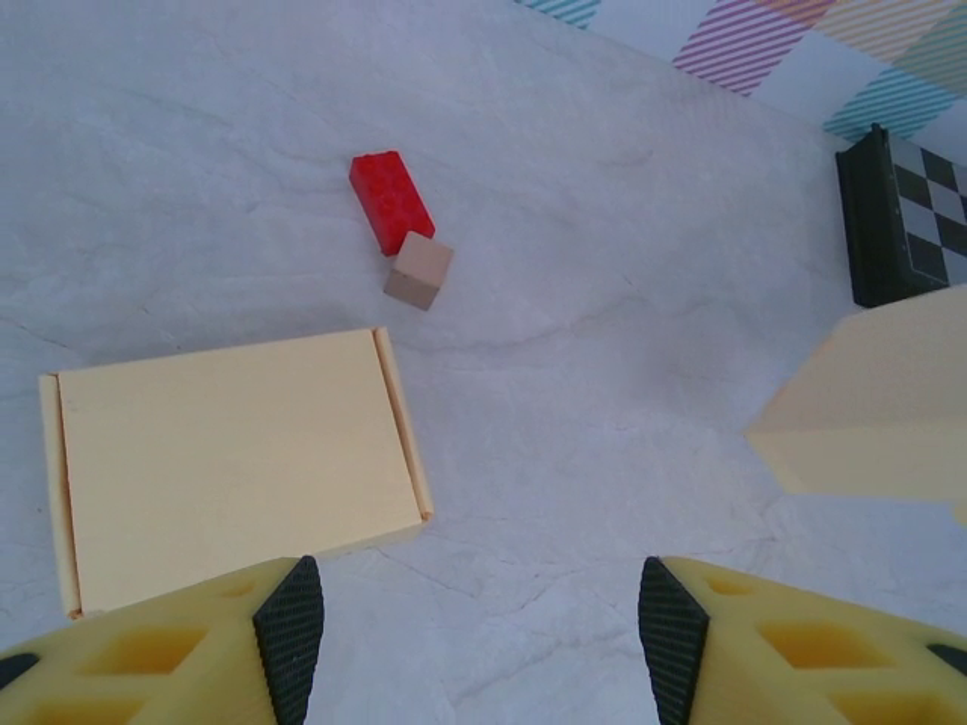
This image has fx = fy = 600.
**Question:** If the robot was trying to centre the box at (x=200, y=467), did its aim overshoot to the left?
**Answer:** No.

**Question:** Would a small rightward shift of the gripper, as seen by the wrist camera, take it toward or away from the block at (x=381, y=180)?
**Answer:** Away from.

